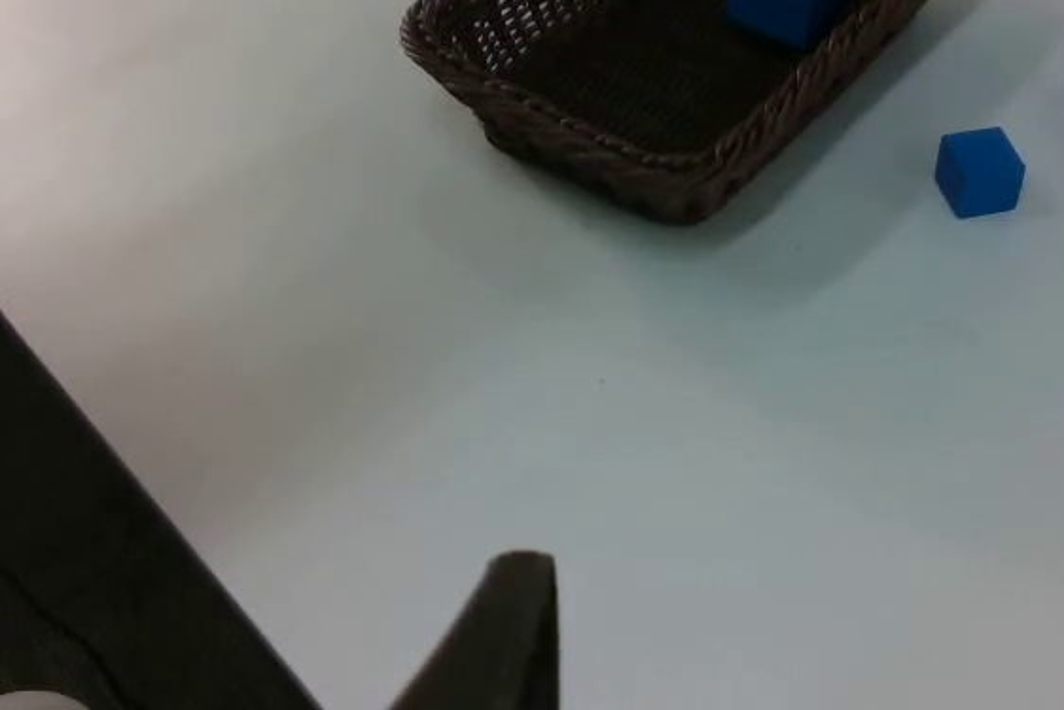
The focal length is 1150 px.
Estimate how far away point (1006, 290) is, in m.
0.520
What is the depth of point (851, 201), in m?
0.562
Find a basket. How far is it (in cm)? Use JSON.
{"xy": [582, 35], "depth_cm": 64.3}
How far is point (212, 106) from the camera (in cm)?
63.4
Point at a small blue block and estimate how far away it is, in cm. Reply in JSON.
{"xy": [981, 171], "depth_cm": 53.4}
